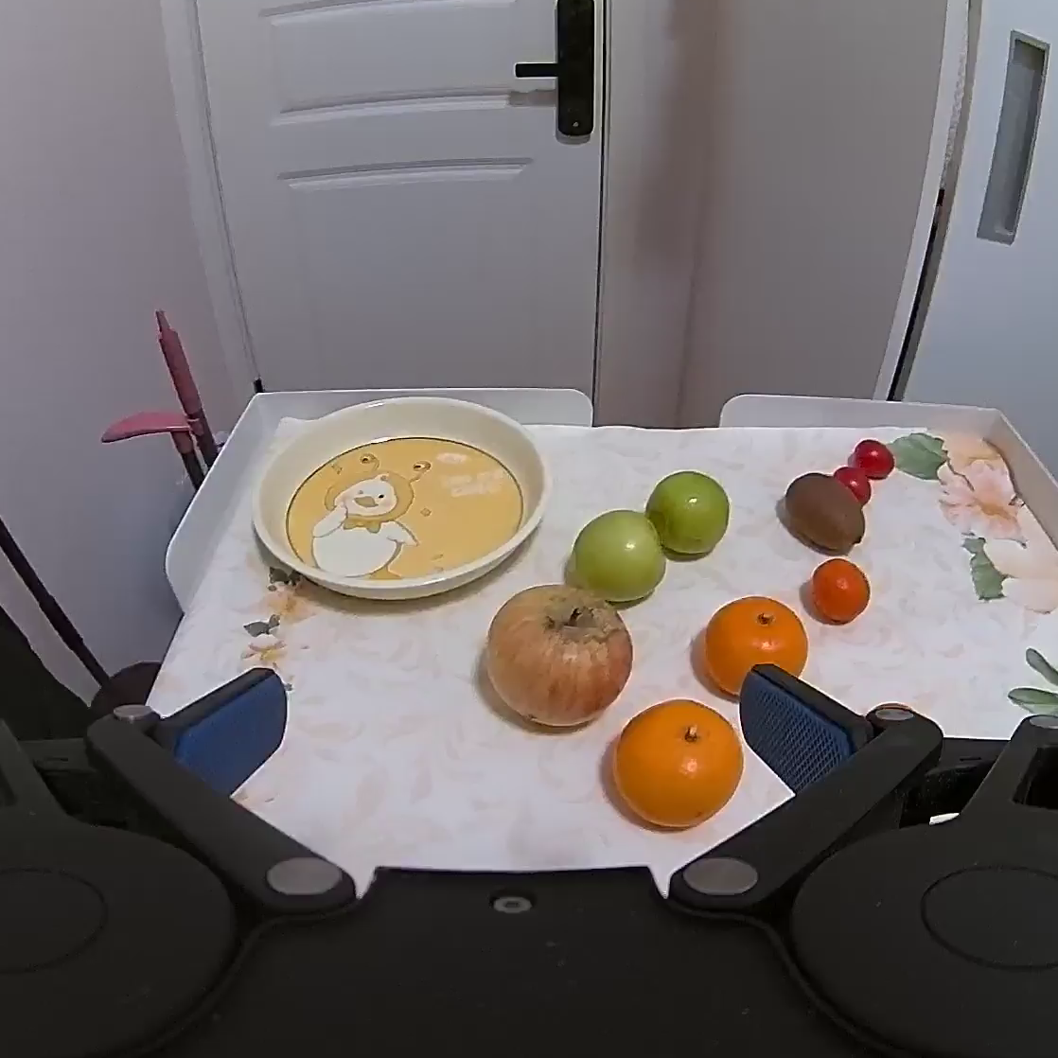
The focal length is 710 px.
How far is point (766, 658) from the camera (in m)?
0.347
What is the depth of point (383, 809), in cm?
32.1
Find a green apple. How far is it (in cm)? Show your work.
Pixel: (614, 560)
Edges: (572, 555), (663, 555)
Size in the image = 663 − 572 = 91 px
Physical size ≈ 5.4 cm
Depth = focal length × physical size / size in the image = 710 × 5.4 / 91 = 42.1 cm
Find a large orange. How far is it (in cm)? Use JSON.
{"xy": [677, 761], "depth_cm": 29.2}
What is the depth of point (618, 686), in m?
0.334
